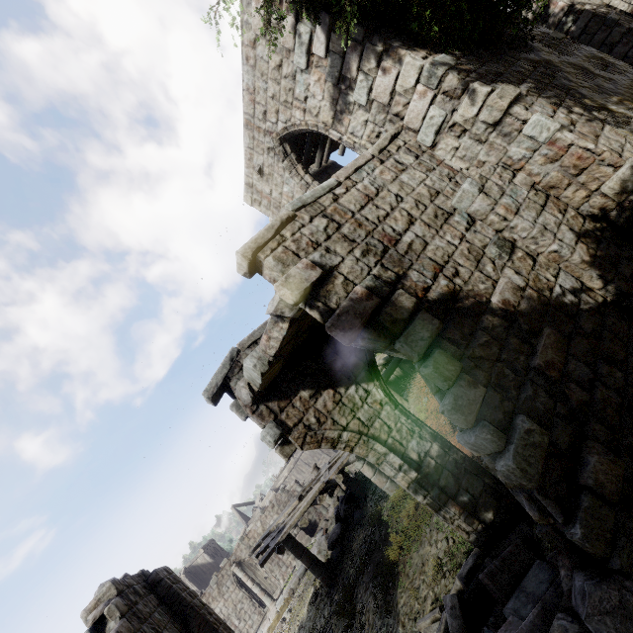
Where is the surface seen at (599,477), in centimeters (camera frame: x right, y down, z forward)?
(312, 177, 348)

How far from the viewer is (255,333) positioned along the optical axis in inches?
288

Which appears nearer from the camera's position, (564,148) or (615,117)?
(564,148)

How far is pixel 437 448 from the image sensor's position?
670 centimetres

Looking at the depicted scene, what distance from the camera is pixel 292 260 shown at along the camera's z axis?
4488 mm

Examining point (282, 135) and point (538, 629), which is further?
point (282, 135)

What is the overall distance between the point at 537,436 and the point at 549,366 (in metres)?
1.08

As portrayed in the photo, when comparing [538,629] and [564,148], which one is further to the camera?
[564,148]

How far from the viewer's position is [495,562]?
5.16 meters

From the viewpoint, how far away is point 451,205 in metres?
5.84

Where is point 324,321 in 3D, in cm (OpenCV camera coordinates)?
(12, 8, 439)

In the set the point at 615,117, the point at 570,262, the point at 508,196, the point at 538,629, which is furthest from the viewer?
the point at 615,117

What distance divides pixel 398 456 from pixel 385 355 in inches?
745

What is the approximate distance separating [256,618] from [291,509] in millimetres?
19653

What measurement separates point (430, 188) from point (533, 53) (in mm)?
4695

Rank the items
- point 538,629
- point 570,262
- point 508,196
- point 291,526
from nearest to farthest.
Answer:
point 538,629
point 570,262
point 508,196
point 291,526

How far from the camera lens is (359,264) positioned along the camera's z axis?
15.3ft

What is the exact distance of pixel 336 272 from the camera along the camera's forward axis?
4.52m

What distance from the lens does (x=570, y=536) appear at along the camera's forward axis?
3244mm

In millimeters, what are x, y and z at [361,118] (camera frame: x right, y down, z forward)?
(1019, -4489, 7164)

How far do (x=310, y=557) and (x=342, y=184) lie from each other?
570 inches

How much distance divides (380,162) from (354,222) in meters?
1.88

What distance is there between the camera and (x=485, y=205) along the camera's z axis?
18.1 feet
